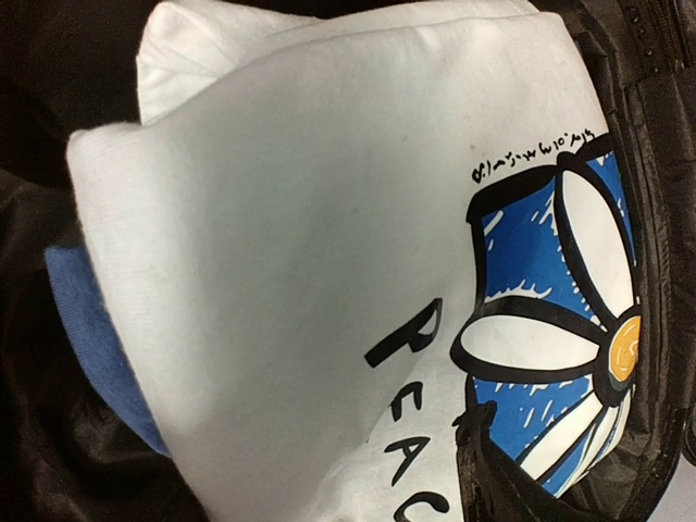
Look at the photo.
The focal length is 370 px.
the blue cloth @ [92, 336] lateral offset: 59 mm left
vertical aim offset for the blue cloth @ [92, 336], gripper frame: 39 mm up
